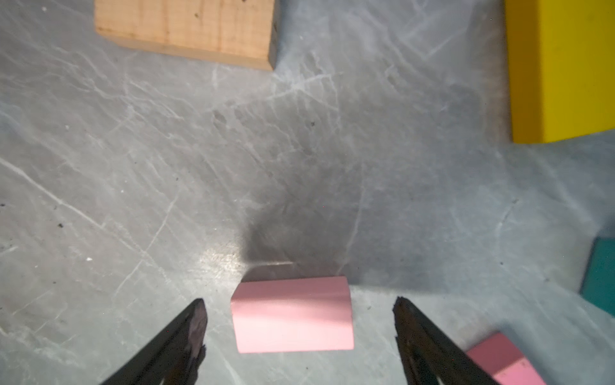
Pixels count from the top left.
In camera coordinates, the point at (328, 56) has a depth of 3.9 in.
Comparing the point at (233, 39) with the point at (119, 204), the nearer to the camera is the point at (233, 39).
The distance from the camera to the pink bar at (292, 316) is 4.2 in.
Between the point at (232, 137) and the point at (233, 39), the distance is 1.6 in.
The point at (83, 226) is at a depth of 4.8 in.
Taking depth into account, the pink bar at (292, 316) and the point at (328, 56) are 4.6 in apart.
